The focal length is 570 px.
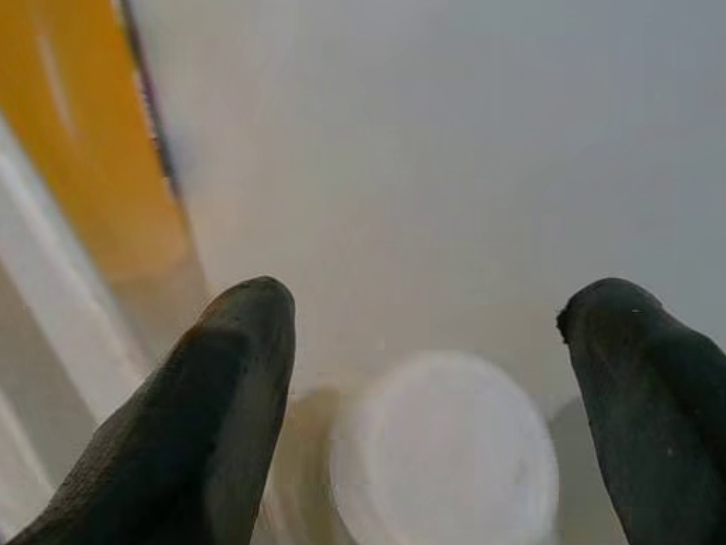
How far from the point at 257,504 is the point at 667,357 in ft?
0.188

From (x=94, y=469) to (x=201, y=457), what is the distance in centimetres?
1.1

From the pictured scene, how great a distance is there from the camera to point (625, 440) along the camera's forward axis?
0.077 m

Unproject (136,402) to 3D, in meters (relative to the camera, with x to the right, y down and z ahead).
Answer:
(-0.026, 0.015, 0.064)

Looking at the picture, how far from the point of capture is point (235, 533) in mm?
68

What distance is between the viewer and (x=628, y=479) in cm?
7.6

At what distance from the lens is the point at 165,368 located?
69mm

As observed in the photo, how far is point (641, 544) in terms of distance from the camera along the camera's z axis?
2.87 inches

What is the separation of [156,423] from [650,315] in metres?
0.068

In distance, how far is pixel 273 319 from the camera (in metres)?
0.087

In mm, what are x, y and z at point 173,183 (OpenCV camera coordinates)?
(-70, -33, 210)

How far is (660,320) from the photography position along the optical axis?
78 millimetres

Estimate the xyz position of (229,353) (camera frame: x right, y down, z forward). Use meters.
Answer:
(-0.017, 0.010, 0.072)

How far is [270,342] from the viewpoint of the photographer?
82 mm

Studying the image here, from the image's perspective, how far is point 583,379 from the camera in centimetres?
9.2

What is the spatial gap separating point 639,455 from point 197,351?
0.059 metres

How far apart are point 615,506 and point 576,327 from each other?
0.029 meters
